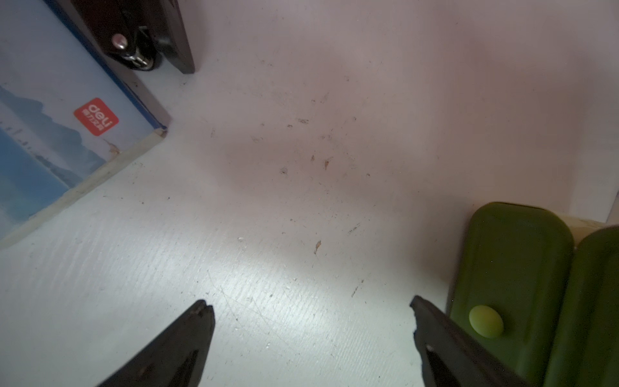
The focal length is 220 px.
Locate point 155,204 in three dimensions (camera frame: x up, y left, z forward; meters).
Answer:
(-0.008, 0.097, 0.135)

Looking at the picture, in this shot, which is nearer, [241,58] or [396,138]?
[241,58]

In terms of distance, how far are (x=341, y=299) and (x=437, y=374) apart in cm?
11.6

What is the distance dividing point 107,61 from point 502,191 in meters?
0.359

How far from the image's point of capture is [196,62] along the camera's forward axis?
134mm

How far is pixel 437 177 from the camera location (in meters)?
0.209

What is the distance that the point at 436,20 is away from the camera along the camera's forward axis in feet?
0.623

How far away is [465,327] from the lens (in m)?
0.217

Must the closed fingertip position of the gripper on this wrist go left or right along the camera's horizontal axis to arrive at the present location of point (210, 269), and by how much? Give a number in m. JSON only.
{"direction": "left", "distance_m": 0.070}

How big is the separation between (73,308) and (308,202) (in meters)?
0.155

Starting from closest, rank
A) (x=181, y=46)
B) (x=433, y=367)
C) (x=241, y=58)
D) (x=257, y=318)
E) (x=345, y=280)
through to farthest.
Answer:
(x=433, y=367) → (x=181, y=46) → (x=241, y=58) → (x=257, y=318) → (x=345, y=280)

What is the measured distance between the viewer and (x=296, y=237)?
0.169 metres

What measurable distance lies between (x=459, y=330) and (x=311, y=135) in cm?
13.3

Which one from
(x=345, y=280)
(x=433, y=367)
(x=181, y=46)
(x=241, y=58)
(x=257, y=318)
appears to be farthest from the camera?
(x=345, y=280)

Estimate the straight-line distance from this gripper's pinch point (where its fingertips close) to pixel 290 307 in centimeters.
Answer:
8.9

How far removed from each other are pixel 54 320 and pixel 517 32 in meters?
0.442

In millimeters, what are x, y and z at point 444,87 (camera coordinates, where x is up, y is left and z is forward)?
(90, -125, 201)

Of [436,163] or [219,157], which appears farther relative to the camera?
[436,163]

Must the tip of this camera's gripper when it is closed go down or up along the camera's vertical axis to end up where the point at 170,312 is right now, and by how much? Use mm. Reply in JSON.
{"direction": "down", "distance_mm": 27}

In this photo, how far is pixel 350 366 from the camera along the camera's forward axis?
7.89 inches

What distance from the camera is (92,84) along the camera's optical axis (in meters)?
0.107

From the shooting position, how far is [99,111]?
0.110 meters

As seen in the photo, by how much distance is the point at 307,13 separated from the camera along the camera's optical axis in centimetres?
15.3

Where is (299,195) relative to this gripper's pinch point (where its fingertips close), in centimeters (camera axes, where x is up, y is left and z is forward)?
(4.7, 0.8, 7.1)

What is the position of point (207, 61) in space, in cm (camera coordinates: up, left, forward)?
(7.6, 6.5, 13.6)

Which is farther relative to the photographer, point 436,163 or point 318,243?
point 436,163

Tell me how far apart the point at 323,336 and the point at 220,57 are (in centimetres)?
21.6
